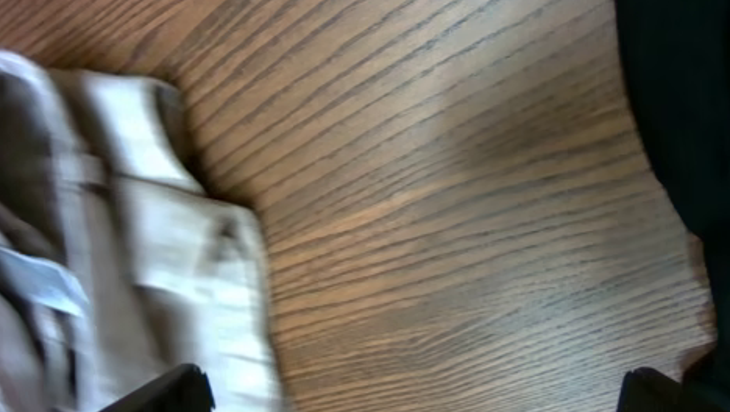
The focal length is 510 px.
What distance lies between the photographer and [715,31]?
160 mm

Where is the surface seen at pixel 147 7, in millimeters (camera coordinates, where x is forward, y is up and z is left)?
(247, 93, 101)

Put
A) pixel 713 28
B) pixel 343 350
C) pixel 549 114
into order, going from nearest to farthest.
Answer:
pixel 713 28 < pixel 549 114 < pixel 343 350

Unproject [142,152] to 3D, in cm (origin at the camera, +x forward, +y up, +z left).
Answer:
(25.2, 2.6, 10.5)

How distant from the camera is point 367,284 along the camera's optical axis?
26.0 centimetres

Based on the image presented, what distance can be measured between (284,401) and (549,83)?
231mm

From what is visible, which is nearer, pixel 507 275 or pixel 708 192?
pixel 708 192

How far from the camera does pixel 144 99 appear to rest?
0.797ft

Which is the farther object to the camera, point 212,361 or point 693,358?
point 212,361

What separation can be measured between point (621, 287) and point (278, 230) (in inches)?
6.64

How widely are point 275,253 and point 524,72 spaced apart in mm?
153

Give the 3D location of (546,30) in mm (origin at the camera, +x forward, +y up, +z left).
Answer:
(196, 70, -73)

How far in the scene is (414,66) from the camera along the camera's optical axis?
0.217 m

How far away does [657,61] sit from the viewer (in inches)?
6.93

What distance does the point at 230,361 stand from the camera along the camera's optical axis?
0.294 meters

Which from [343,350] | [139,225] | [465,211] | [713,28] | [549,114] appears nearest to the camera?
[713,28]

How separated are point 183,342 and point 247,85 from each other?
144 millimetres

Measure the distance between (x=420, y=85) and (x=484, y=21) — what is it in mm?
37

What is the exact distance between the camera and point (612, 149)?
20.2 cm

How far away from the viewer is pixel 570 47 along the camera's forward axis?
0.640 ft

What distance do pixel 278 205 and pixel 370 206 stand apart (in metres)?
0.049

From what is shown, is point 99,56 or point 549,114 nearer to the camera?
point 549,114

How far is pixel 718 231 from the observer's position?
18.3cm
